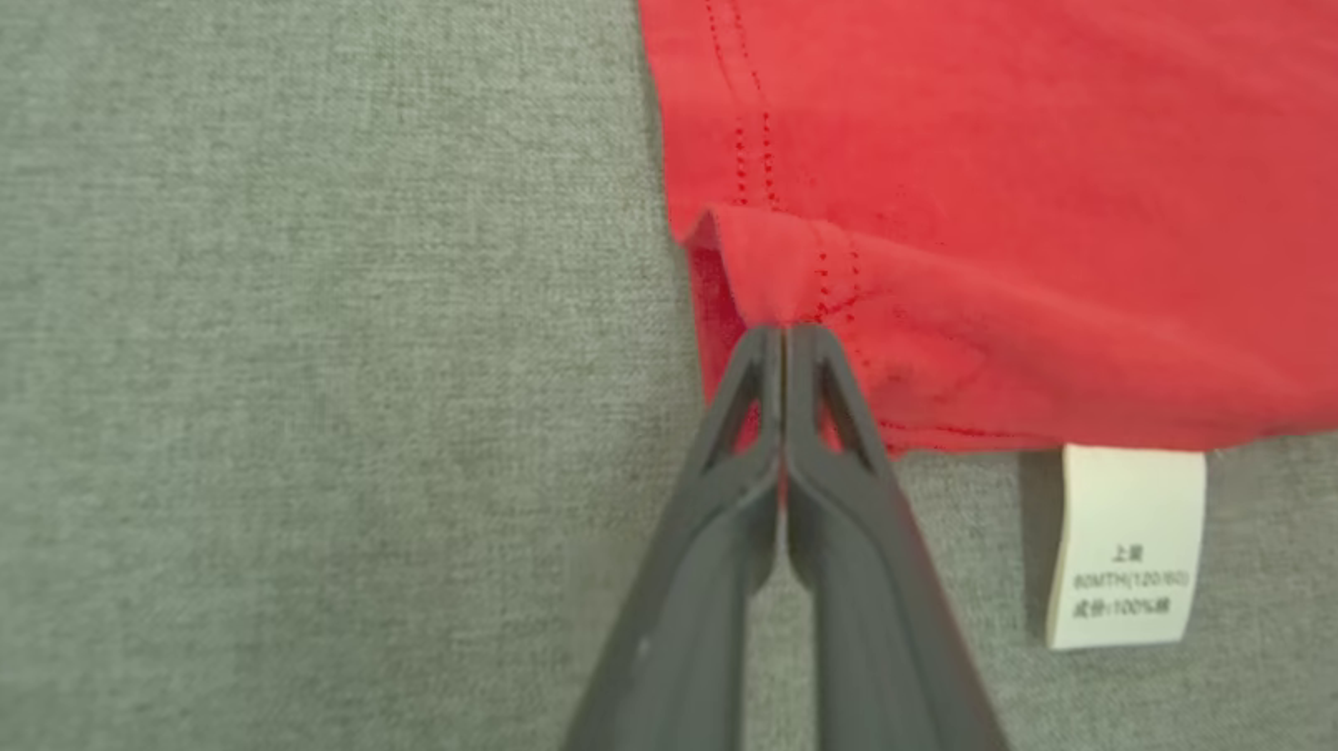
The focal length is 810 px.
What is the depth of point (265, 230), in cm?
11.4
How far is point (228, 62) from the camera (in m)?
0.121
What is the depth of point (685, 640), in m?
0.063
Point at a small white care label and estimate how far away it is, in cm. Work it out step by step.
Location: (1122, 549)
Endpoints: (1117, 646), (1136, 451)
Apparent size = √((1136 - 1117)² + (646 - 451)²) = 196 px
Real size ≈ 3.0 cm
Distance from the camera = focal length · real size / apparent size = 810 · 3.0 / 196 = 12.4 cm
